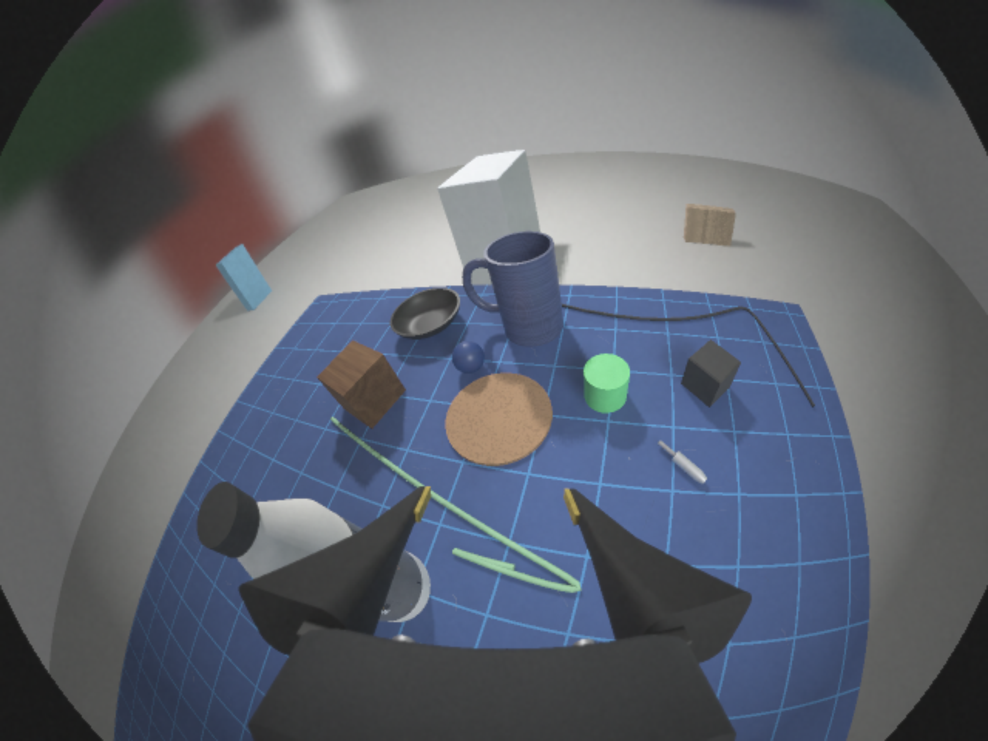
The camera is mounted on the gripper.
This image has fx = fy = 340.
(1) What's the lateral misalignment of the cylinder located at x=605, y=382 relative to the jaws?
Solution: Right 8.5 centimetres.
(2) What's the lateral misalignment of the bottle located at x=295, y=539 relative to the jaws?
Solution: Left 8.6 centimetres.
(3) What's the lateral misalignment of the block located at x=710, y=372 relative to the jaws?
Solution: Right 17.2 centimetres.
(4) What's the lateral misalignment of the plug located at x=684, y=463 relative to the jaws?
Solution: Right 14.1 centimetres.
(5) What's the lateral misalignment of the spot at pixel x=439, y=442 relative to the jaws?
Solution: Left 5.3 centimetres.
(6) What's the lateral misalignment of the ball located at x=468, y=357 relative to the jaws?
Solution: Left 2.9 centimetres.
